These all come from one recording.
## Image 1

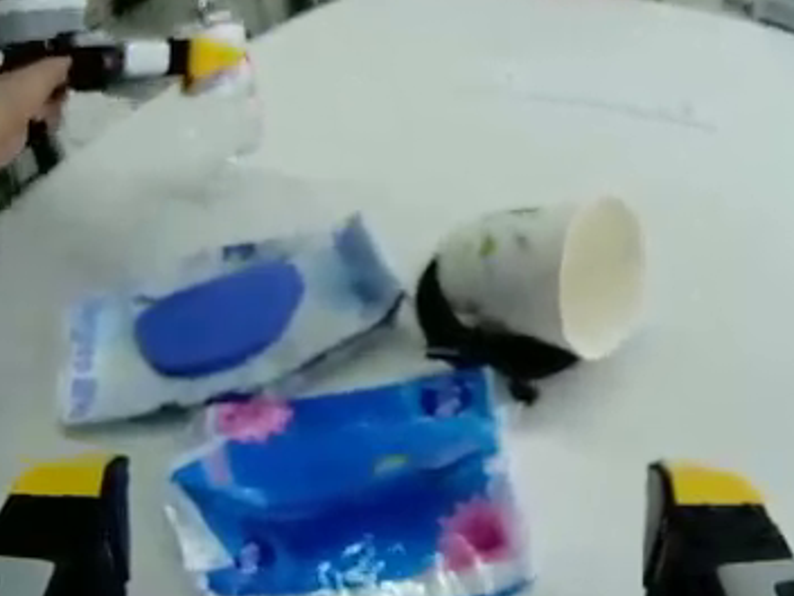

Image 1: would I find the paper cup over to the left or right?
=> Right.
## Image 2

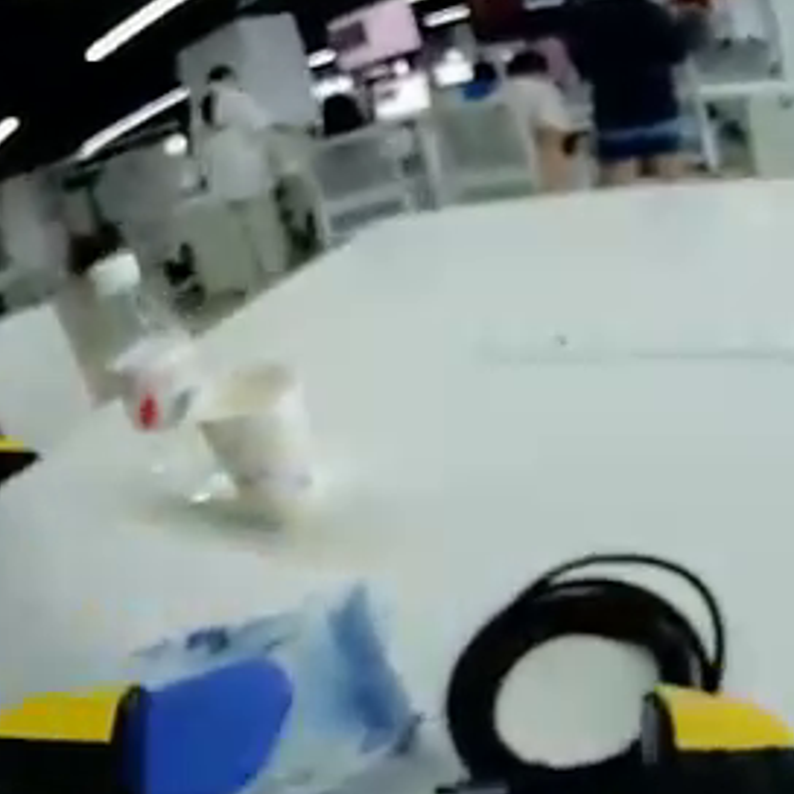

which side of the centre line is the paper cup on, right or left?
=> Left.
